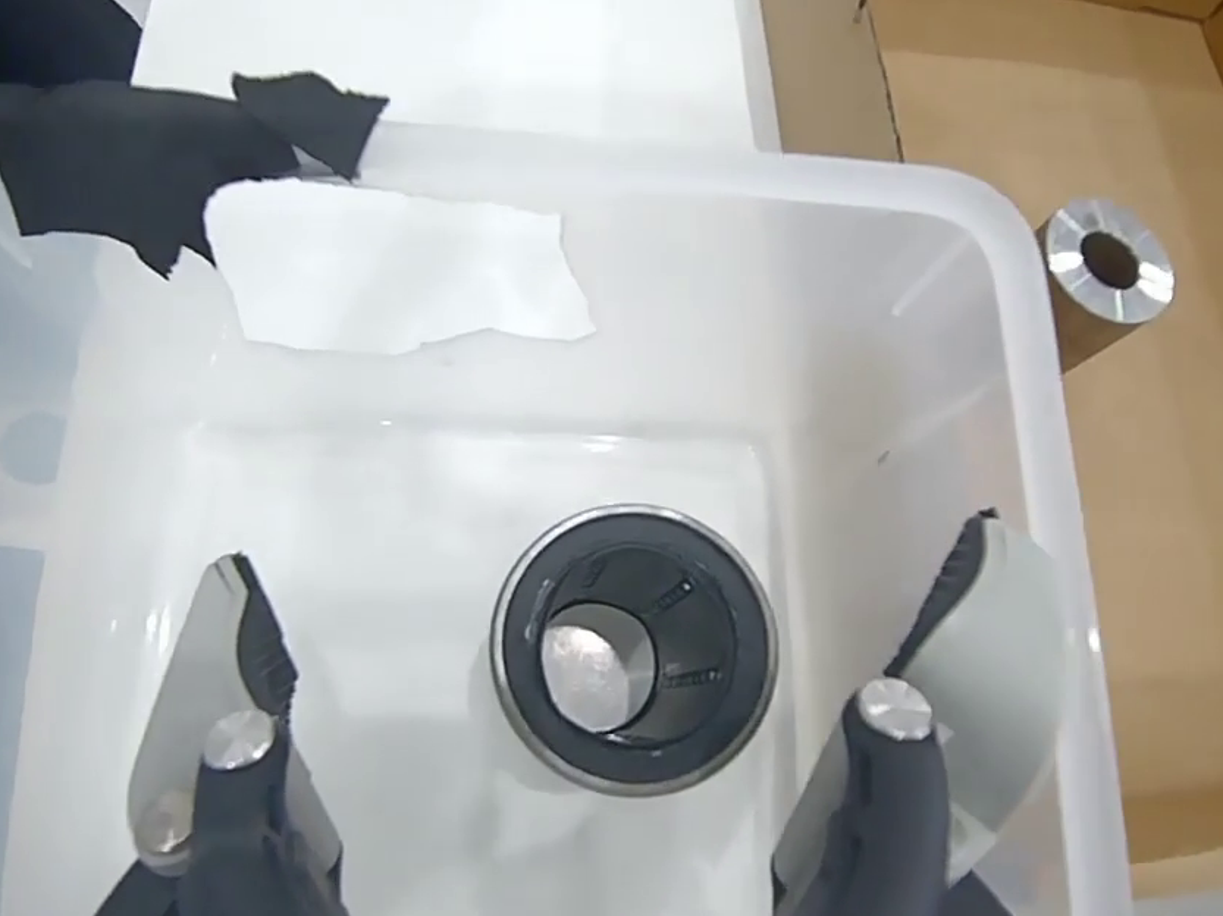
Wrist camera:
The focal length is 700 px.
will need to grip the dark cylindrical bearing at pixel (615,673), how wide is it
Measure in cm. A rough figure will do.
Around 5 centimeters.

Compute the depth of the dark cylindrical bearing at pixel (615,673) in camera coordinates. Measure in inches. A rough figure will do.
Around 7 inches.

